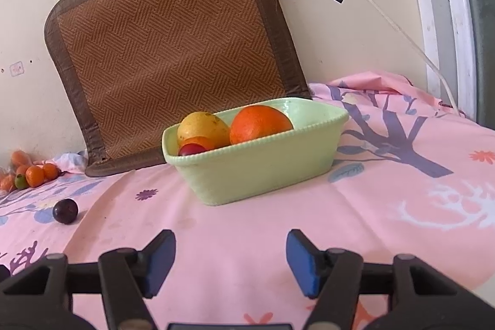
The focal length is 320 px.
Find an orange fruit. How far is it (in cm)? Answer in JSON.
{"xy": [256, 121], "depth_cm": 29.6}
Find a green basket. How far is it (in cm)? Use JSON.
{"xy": [240, 171], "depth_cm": 25.8}
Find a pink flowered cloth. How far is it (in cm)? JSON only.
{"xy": [420, 181], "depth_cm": 22.6}
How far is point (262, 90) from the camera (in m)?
0.485
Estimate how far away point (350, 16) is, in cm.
46.0
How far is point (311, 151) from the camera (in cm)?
26.6
